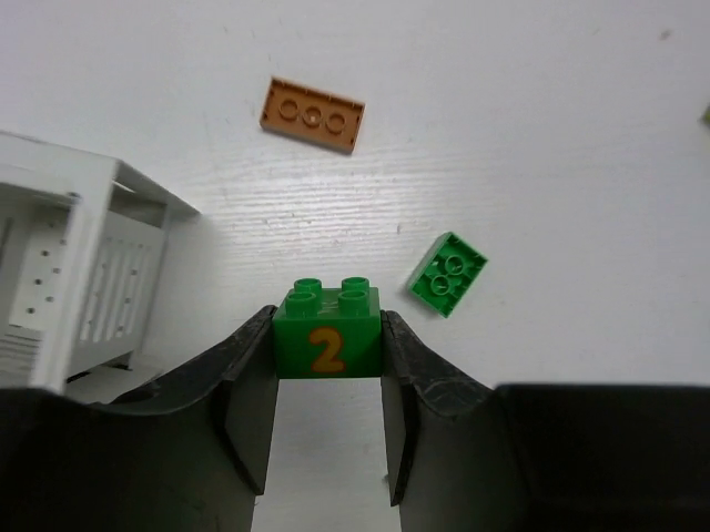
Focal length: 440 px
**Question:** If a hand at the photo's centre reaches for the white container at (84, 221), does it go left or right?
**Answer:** left

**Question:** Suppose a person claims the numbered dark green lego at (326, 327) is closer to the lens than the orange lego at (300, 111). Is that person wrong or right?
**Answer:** right

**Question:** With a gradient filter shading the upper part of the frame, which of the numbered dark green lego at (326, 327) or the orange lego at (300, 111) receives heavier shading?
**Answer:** the orange lego

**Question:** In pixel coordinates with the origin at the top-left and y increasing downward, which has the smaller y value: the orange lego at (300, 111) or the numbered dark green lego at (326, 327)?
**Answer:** the orange lego

